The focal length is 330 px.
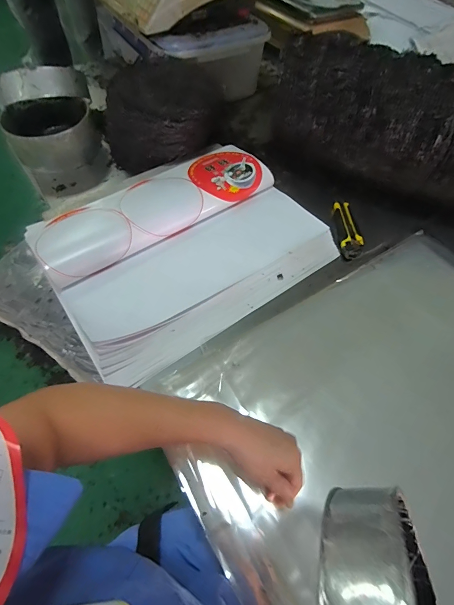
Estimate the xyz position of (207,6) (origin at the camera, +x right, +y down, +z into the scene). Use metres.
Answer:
(-0.042, -0.640, 0.708)

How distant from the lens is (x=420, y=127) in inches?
21.32

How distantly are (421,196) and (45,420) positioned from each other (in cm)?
68.6

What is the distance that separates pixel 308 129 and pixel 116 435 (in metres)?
0.598

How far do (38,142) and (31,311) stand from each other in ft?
2.001

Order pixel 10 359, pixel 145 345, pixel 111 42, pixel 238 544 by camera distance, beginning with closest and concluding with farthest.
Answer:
1. pixel 238 544
2. pixel 145 345
3. pixel 111 42
4. pixel 10 359

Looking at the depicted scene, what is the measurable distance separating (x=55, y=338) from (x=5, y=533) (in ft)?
3.050

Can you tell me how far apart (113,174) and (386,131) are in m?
0.526

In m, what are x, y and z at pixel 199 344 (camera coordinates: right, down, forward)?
(-0.041, 0.062, 0.489)

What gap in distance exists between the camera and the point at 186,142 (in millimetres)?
629

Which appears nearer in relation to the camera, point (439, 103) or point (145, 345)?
point (145, 345)

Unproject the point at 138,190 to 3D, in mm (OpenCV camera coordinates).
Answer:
(-166, -210, 611)

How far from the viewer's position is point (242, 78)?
823 millimetres

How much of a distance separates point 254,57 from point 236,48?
6.7cm

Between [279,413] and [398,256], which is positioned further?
[398,256]

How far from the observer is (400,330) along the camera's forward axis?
51.5 cm

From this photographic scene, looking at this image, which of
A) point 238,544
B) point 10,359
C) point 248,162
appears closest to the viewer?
point 238,544

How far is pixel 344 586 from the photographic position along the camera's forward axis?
159 mm

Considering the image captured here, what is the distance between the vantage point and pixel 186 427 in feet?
1.026

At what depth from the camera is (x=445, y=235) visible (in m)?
0.627

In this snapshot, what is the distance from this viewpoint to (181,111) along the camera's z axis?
574 millimetres

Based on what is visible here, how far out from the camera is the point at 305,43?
58.3 cm

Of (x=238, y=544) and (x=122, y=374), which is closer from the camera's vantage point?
(x=238, y=544)
